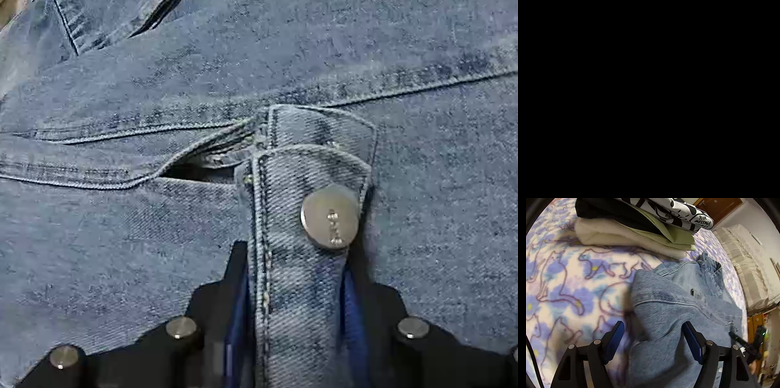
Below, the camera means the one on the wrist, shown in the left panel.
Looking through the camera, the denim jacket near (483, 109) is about 12.0 cm away.
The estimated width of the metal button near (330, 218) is 1.7 cm.
